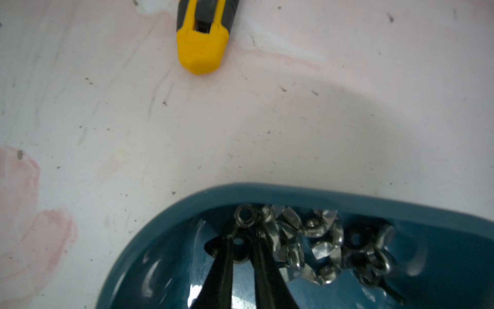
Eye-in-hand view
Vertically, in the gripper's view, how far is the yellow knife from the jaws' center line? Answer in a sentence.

Seen from the wrist camera, the yellow knife sits off the gripper axis vertically, at 9.7cm up.

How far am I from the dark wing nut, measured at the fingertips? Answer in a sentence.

The distance from the fingertips to the dark wing nut is 1.3cm.

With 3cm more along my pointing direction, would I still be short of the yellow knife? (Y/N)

Y.

